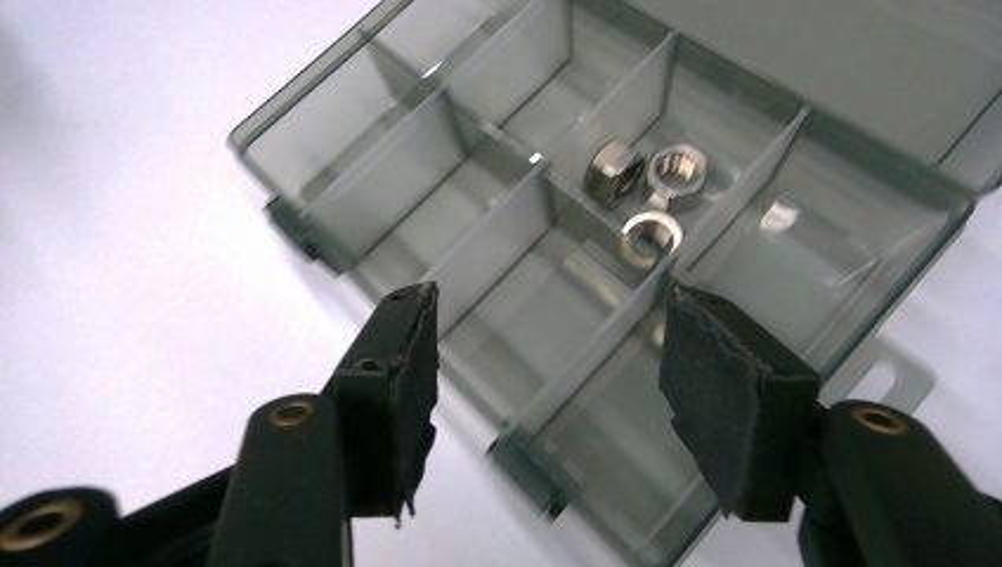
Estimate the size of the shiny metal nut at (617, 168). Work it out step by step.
True size ≈ 2.1 cm
Edge pixels: (597, 199), (631, 148)
Size in pixels = √((631 - 597)² + (199 - 148)²) = 61 px
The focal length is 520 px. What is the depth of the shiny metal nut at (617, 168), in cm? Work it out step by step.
Depth = focal length × true size / size in pixels = 520 × 2.1 / 61 = 17.9 cm
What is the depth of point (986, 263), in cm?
16.0
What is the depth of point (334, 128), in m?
0.23
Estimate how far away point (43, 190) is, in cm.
26.5
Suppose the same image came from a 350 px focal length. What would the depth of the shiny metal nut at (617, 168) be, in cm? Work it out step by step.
Depth = focal length × true size / size in pixels = 350 × 2.1 / 61 = 12.0 cm
